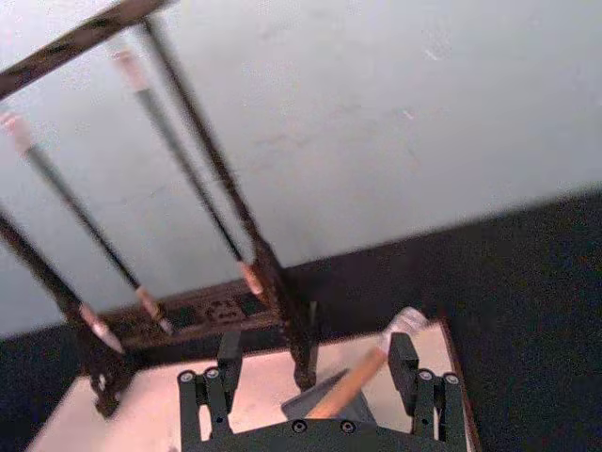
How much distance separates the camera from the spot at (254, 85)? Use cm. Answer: 41.2 centimetres
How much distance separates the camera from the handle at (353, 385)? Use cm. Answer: 23.3 centimetres
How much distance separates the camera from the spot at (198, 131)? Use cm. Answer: 27.4 centimetres
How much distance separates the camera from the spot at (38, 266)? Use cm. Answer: 37.3 centimetres
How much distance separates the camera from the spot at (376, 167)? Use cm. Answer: 44.6 centimetres
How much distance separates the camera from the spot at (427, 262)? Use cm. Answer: 43.2 centimetres
